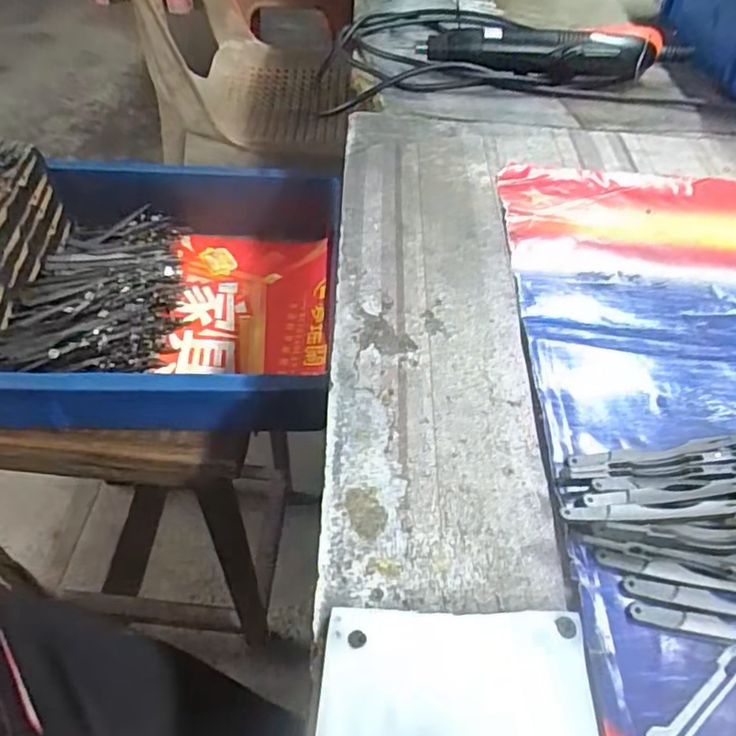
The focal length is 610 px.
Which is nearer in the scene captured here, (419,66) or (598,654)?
(598,654)

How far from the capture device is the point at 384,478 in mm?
266

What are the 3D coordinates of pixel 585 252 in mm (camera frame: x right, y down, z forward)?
(137, -73, 384)

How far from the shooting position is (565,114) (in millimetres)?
510

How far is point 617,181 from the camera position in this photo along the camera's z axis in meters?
0.44

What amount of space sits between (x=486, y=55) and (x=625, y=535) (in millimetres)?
436

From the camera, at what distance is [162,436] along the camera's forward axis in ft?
1.57

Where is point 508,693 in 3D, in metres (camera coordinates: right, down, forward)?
(0.048, 0.110, 0.206)

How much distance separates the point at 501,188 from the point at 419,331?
15.8 cm

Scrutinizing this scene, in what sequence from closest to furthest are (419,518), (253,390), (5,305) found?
(419,518)
(253,390)
(5,305)

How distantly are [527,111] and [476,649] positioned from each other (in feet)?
1.44

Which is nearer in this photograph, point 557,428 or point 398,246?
point 557,428

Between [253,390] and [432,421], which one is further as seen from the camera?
[253,390]

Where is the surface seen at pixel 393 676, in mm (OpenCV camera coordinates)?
(9, 105, 206)

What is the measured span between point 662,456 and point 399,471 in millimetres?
120

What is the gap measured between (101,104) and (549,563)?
1937mm

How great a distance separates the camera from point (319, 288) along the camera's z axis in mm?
588

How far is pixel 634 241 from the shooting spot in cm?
39.8

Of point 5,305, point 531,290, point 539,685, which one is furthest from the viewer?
point 5,305

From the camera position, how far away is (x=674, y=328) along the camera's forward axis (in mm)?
342

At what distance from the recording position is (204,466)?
0.47 meters

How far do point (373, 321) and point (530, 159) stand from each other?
0.720 ft

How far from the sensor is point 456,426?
11.29 inches
